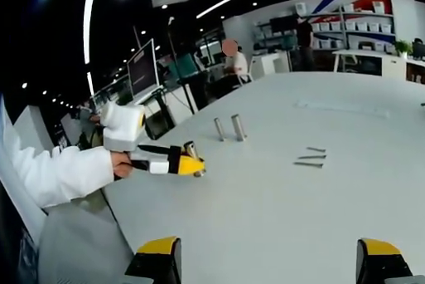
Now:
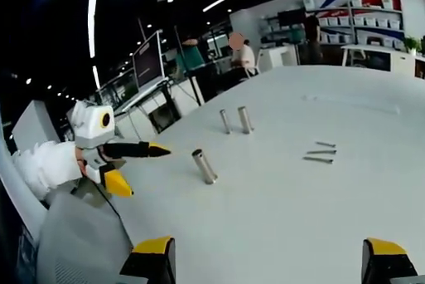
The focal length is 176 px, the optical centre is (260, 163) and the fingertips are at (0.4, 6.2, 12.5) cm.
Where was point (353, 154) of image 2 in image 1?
[344, 157]
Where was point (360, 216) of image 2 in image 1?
[352, 217]
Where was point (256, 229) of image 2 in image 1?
[251, 231]
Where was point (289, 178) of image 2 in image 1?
[282, 183]
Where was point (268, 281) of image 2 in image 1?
[265, 281]
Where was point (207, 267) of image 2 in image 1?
[206, 268]
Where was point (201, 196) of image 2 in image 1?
[197, 201]
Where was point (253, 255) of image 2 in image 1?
[249, 256]
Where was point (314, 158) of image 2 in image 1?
[305, 163]
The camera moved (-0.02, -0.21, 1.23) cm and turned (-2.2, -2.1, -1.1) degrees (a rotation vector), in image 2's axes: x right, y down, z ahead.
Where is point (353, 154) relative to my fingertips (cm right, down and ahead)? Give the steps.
Same point in image 1: (344, 157)
Lens distortion: too large to triangulate
Estimated depth: about 28.1 cm
Right of the camera: about 16.5 cm
Down from the camera: about -1.7 cm
From the fingertips = (right, down, depth) - fingertips = (16.5, -1.7, 28.1) - (0.4, 6.2, 12.5) = (16.1, -7.9, 15.6) cm
Is that point where the fingertips would close? no
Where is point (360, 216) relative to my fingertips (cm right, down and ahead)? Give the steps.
Same point in image 1: (352, 217)
Lens distortion: too large to triangulate
Estimated depth: about 19.2 cm
Right of the camera: about 12.9 cm
Down from the camera: about 6.8 cm
From the fingertips = (right, down, depth) - fingertips = (12.9, 6.8, 19.2) - (0.4, 6.2, 12.5) = (12.5, 0.6, 6.7) cm
Is that point where the fingertips would close? no
